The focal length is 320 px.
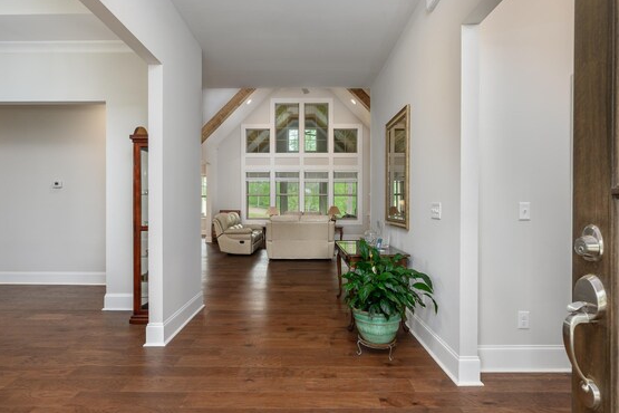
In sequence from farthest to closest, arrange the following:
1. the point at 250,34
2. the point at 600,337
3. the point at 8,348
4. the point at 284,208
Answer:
the point at 284,208 > the point at 250,34 > the point at 8,348 > the point at 600,337

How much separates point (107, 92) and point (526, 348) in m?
4.28

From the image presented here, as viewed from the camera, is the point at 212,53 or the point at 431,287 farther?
the point at 212,53

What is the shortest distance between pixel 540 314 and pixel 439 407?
0.99 meters

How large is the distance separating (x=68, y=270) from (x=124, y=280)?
155cm

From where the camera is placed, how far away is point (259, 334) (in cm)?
272

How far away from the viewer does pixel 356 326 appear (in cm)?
265

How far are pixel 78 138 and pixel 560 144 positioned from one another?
5109 millimetres

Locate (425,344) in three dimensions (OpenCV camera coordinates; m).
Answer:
(0.89, 1.06, 2.53)

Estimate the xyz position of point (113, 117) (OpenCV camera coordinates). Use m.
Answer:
(-2.05, -0.92, 3.31)

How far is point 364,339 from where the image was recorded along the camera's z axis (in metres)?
2.40

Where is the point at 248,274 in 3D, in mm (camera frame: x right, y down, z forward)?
(-982, 1074, 5118)

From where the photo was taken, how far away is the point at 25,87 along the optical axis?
3.25 metres

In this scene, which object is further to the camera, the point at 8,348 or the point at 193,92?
the point at 193,92

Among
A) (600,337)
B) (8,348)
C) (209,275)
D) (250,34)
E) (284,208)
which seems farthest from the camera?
(284,208)

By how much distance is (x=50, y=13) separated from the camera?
9.12 ft

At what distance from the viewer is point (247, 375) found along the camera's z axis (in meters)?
2.07

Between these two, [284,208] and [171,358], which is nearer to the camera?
[171,358]

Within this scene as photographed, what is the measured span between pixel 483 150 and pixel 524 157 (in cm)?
27

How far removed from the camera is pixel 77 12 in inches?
110

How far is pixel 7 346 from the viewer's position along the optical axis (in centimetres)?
242

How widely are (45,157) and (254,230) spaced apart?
437cm

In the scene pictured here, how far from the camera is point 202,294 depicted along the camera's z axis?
3.65 metres
